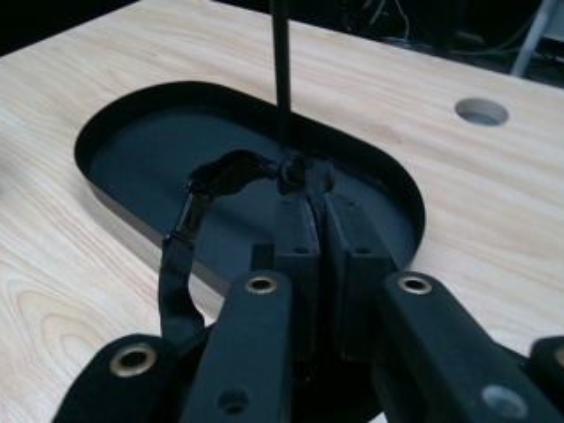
Prompt: What's the depth to the thin black pole?
Response: 0.282 m

Prompt: What's the depth to the surface at 497,51?
Response: 1.681 m

